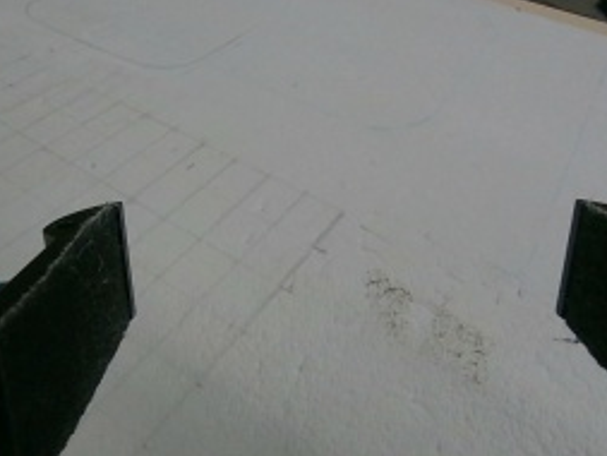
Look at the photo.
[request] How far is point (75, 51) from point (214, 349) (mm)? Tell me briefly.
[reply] The distance from point (75, 51) to point (214, 349) is 220 mm.
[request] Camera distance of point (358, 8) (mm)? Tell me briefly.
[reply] Point (358, 8) is at a depth of 367 mm.
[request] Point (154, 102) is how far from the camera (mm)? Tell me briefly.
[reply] Looking through the camera, point (154, 102) is about 274 mm away.
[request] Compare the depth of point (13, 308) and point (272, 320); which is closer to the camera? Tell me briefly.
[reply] Of point (13, 308) and point (272, 320), the camera is closer to point (13, 308).
